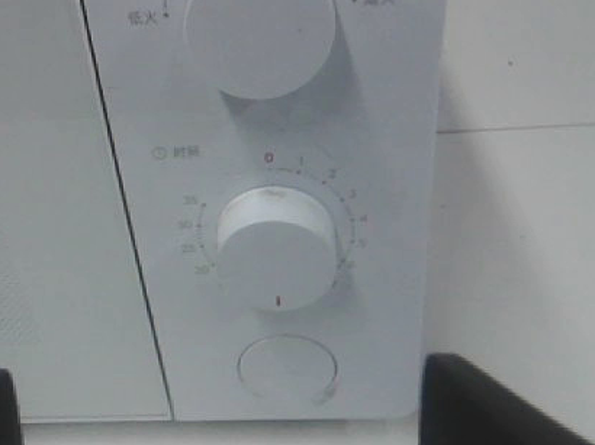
required lateral move for the power knob seen at (x=260, y=10): Right
the round door button z-depth: 26.3 cm
the timer knob seen at (x=277, y=247) horizontal side vs hand: Right
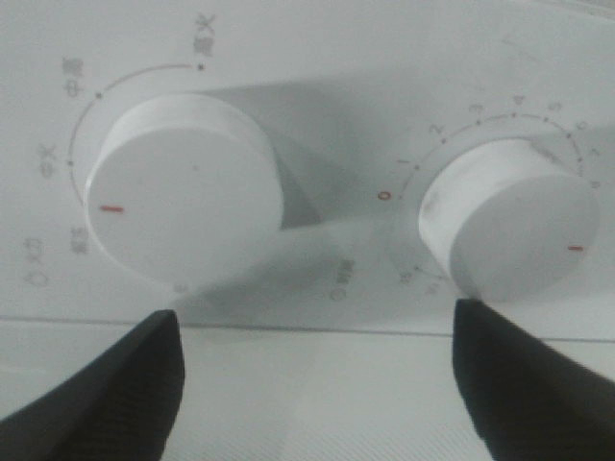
required lateral move for the numbered dial: Right
the numbered dial z-depth: 10.9 cm
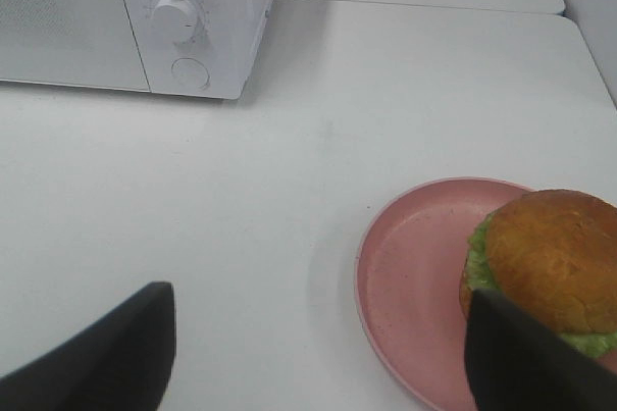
required lateral move for the round pink plate seen at (x=408, y=289): Right
the round pink plate seen at (x=408, y=289) z-depth: 39.3 cm
